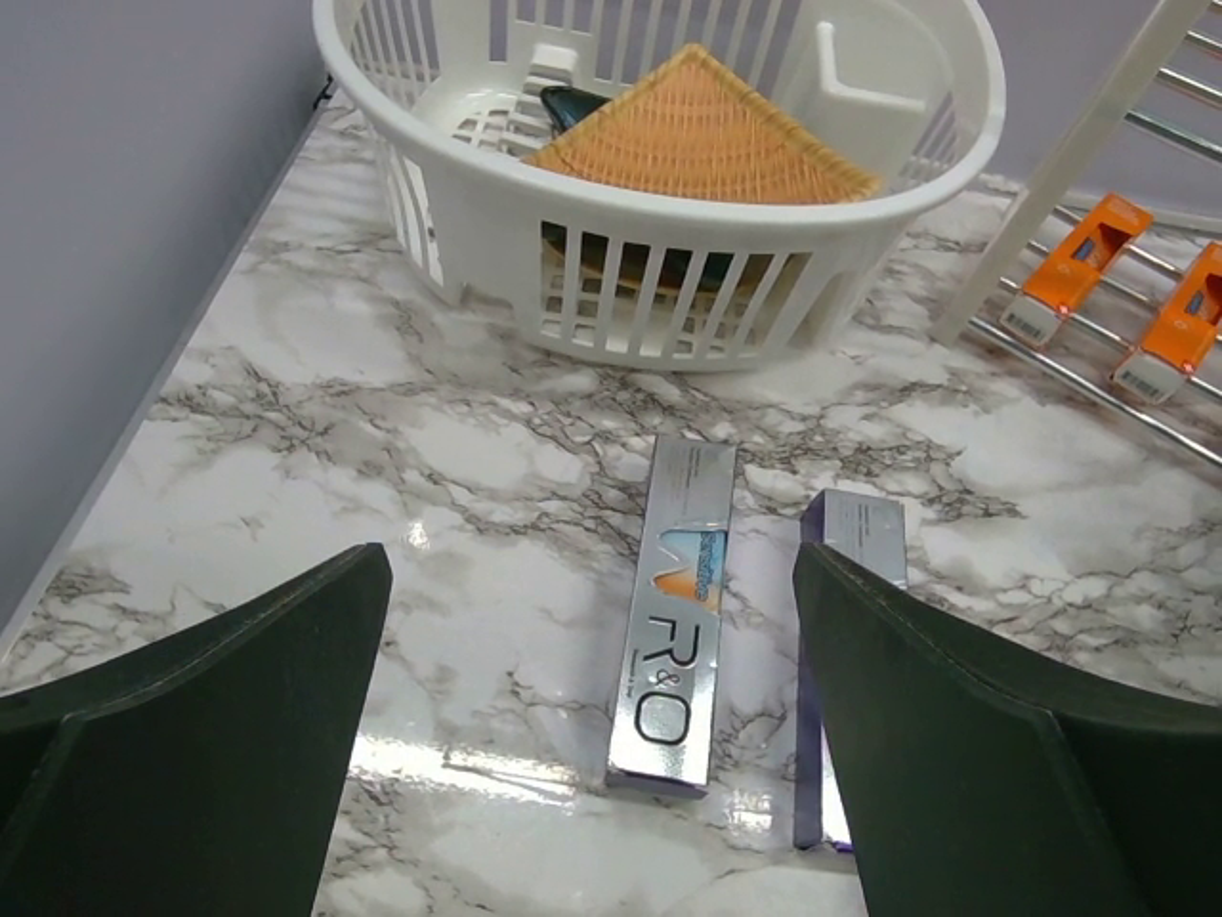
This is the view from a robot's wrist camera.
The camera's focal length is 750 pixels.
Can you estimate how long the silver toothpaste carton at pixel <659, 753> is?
Around 19 centimeters, longest side.
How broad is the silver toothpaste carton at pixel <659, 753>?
Around 5 centimeters, I'd say.
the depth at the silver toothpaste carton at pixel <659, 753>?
Somewhere near 34 centimeters.
